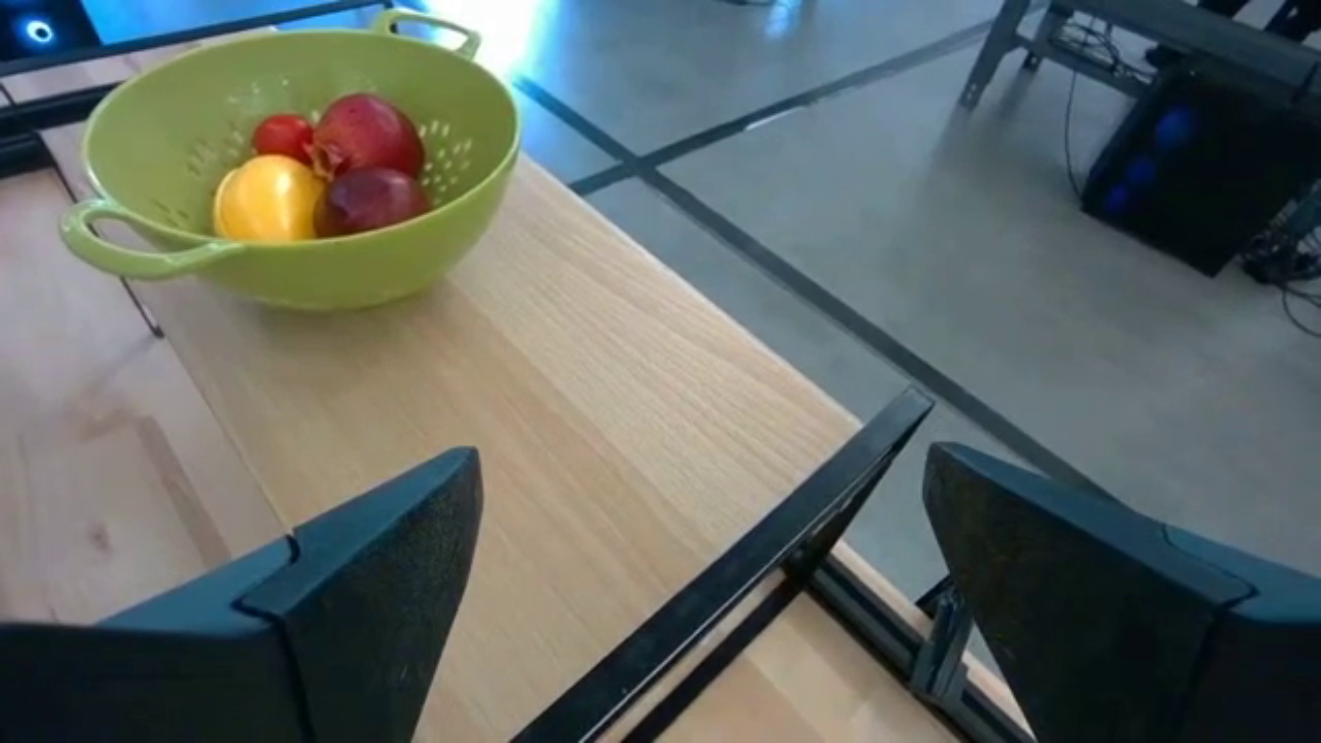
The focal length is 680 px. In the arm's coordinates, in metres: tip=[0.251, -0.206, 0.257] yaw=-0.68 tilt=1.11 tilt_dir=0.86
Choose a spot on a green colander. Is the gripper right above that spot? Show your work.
Green colander: pixel (172, 124)
Going straight down, the gripper lands at: (670, 674)
Gap right in the image ≈ -0.202 m
Gap up in the image ≈ 0.191 m
Image right, in the arm's axes = (cos(yaw), sin(yaw)) = (cos(-0.68), sin(-0.68)) = (0.778, -0.629)
Image up, in the arm's axes = (-sin(yaw), cos(yaw)) = (0.629, 0.778)
Move = gap right * image right + gap up * image up = -0.202 * (0.778, -0.629) + 0.191 * (0.629, 0.778) = (-0.037, 0.276) m
Goal = tip + move = (0.251, -0.206) + (-0.037, 0.276) = (0.214, 0.070) m
Length of the move = sqrt((-0.037)^2 + 0.276^2) = 0.278 m
Lined up (within 0.02 m)? 0.278 >= 0.02, so no
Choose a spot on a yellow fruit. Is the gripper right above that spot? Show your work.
Yellow fruit: pixel (269, 192)
Going straight down, the gripper lands at: (670, 674)
Gap right in the image ≈ -0.160 m
Gap up in the image ≈ 0.168 m
Image right, in the arm's axes = (cos(yaw), sin(yaw)) = (cos(-0.68), sin(-0.68)) = (0.778, -0.629)
Image up, in the arm's axes = (-sin(yaw), cos(yaw)) = (0.629, 0.778)
Move = gap right * image right + gap up * image up = -0.160 * (0.778, -0.629) + 0.168 * (0.629, 0.778) = (-0.019, 0.231) m
Goal = tip + move = (0.251, -0.206) + (-0.019, 0.231) = (0.232, 0.025) m
Length of the move = sqrt((-0.019)^2 + 0.231^2) = 0.232 m
Lined up (within 0.02 m)? 0.232 >= 0.02, so no
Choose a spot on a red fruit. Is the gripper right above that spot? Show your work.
Red fruit: pixel (364, 137)
Going straight down, the gripper lands at: (670, 674)
Gap right in the image ≈ -0.130 m
Gap up in the image ≈ 0.200 m
Image right, in the arm's axes = (cos(yaw), sin(yaw)) = (cos(-0.68), sin(-0.68)) = (0.778, -0.629)
Image up, in the arm's axes = (-sin(yaw), cos(yaw)) = (0.629, 0.778)
Move = gap right * image right + gap up * image up = -0.130 * (0.778, -0.629) + 0.200 * (0.629, 0.778) = (0.025, 0.237) m
Goal = tip + move = (0.251, -0.206) + (0.025, 0.237) = (0.276, 0.031) m
Length of the move = sqrt(0.025^2 + 0.237^2) = 0.238 m
Lined up (within 0.02 m)? 0.238 >= 0.02, so no
